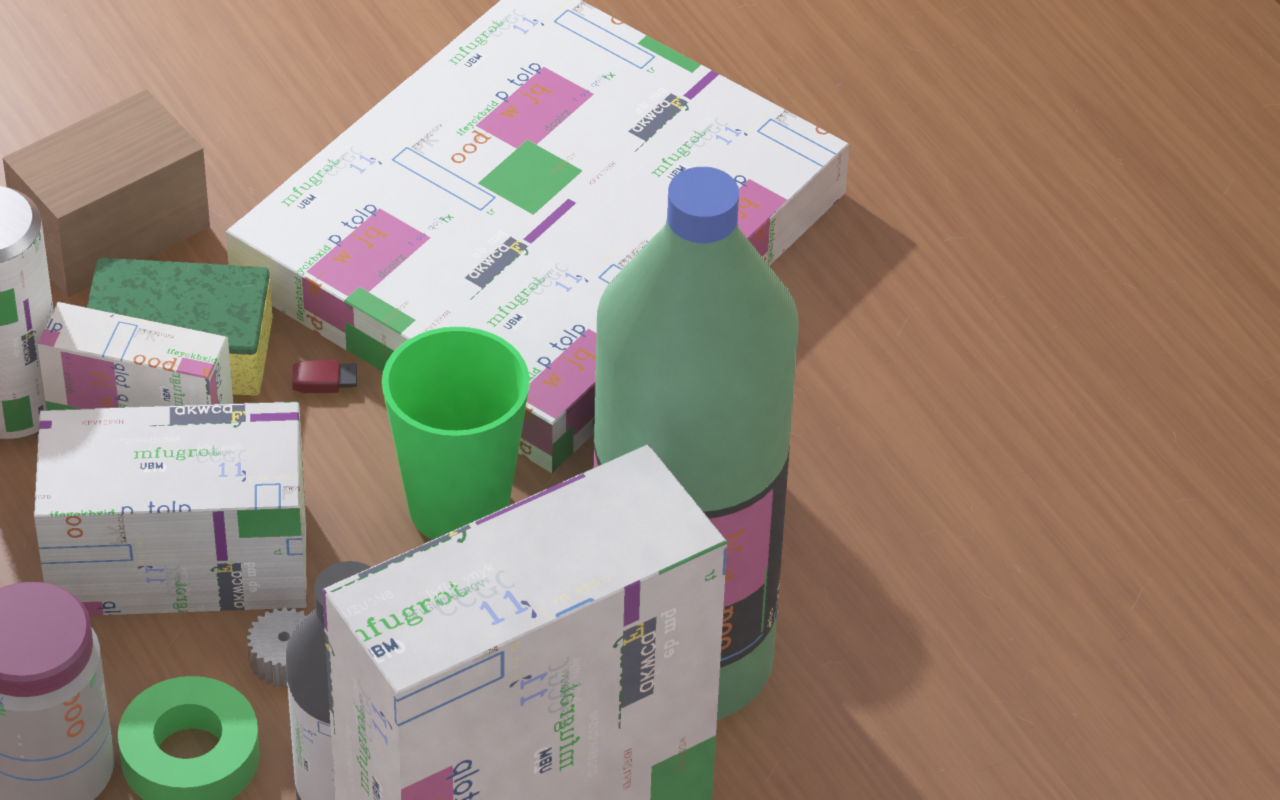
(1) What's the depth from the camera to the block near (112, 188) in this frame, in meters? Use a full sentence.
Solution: Relative to the camera, the block near (112, 188) sits at a depth of 1.99 metres.
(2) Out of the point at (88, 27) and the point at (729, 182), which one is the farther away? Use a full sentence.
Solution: Of the point at (88, 27) and the point at (729, 182), the one sitting further away is the point at (88, 27).
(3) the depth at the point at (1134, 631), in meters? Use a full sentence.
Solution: In this image, the depth of the point at (1134, 631) is roughly 1.88 metres.
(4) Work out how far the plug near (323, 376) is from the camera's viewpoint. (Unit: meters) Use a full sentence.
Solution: By my estimate, the plug near (323, 376) is 1.97 metres from the camera.
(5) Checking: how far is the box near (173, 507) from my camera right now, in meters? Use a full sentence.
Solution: By my estimate, the box near (173, 507) is 1.82 metres from the camera.
